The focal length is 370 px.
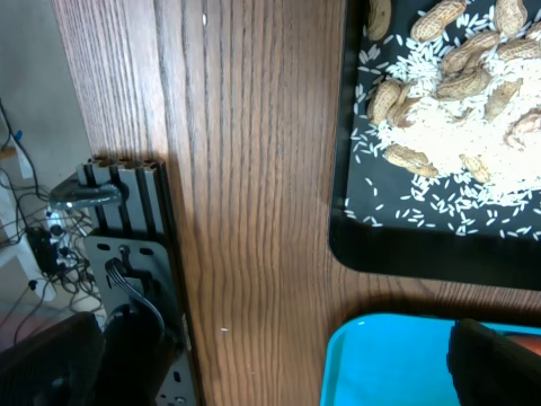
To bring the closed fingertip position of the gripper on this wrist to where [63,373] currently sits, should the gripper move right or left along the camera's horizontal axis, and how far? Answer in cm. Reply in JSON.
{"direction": "left", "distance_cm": 4.6}

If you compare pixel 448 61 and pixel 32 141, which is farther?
pixel 32 141

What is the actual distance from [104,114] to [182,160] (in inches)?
2.43

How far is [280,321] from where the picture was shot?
12.65 inches

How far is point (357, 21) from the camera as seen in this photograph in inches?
7.17

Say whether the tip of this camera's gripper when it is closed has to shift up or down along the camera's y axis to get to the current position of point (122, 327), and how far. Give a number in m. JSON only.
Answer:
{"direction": "down", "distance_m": 0.061}

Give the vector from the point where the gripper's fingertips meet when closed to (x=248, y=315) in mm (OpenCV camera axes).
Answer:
(-20, 66, 230)

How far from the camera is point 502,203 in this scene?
228mm

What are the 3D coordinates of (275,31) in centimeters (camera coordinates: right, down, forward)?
(0.3, -9.8, 20.9)

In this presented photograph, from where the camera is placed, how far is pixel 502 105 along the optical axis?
187 millimetres

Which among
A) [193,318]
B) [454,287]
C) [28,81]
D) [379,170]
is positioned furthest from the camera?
[28,81]

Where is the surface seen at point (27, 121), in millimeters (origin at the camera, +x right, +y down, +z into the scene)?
(-861, -289, 1301)

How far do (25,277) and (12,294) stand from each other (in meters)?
0.173

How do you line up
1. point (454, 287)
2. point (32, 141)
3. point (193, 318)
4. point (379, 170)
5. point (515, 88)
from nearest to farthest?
point (515, 88)
point (379, 170)
point (454, 287)
point (193, 318)
point (32, 141)

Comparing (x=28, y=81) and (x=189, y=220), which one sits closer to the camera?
(x=189, y=220)

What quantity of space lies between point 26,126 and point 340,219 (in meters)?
1.433

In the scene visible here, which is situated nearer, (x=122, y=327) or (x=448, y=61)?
(x=448, y=61)

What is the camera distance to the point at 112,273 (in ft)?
0.973

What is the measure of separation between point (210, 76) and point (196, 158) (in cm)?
5.8

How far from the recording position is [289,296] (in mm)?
305

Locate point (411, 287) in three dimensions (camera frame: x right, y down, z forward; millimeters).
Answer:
(108, 64, 277)

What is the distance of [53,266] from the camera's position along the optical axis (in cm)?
158.0

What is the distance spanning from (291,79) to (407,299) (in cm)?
18.8

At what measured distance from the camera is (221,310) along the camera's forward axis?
32.8cm

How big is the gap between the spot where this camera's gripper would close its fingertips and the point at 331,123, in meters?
0.161

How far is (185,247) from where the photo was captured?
300mm

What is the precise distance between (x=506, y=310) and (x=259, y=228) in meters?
0.196
